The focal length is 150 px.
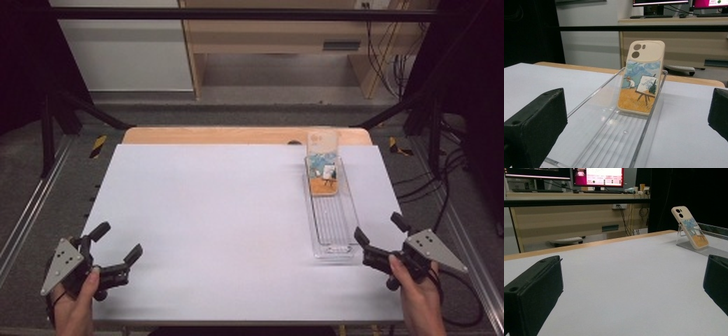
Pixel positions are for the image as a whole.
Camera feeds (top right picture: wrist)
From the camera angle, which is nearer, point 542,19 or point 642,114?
point 642,114

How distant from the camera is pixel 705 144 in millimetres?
222

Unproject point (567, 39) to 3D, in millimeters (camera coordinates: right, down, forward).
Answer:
(-575, -529, 1832)

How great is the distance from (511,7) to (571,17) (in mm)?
528

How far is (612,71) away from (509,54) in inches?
50.90

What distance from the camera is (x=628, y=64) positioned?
337mm

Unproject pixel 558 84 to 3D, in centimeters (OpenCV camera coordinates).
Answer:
(-17.2, 0.1, 46.3)

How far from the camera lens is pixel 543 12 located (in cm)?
150.3

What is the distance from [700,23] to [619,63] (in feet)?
2.780

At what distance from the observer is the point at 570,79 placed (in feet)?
1.598

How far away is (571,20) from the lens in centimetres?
167.2

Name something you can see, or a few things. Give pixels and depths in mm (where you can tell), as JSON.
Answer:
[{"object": "cream phone case", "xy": [642, 77], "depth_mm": 313}, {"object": "long clear plastic tray", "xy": [615, 136]}]

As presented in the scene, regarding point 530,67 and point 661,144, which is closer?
point 661,144

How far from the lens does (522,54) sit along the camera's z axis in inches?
60.11

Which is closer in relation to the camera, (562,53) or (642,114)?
(642,114)

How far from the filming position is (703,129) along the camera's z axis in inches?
9.77

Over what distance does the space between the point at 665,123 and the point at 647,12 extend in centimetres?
209.2

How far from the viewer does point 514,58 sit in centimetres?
147.0
